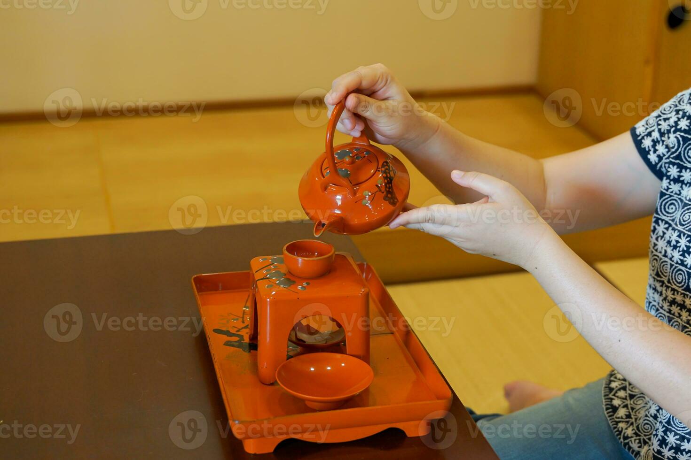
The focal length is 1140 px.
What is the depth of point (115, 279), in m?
1.47
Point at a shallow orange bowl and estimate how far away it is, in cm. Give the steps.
Location: (325, 379)
Edge pixels: (276, 379), (373, 379)
Size in pixels = 373 - 276 = 97 px
Real size ≈ 10.6 cm
Distance from the camera = focal length · real size / size in pixels = 1140 · 10.6 / 97 = 124.6 cm
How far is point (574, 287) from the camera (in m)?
1.27
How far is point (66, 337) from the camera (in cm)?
134.4
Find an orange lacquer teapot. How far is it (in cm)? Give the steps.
Location: (353, 185)
Edge pixels: (306, 212), (397, 158)
Size in pixels = √((397 - 306)² + (212 - 158)²) = 106 px
Real size ≈ 12.4 cm
Distance from the camera = focal length · real size / size in pixels = 1140 · 12.4 / 106 = 133.4 cm
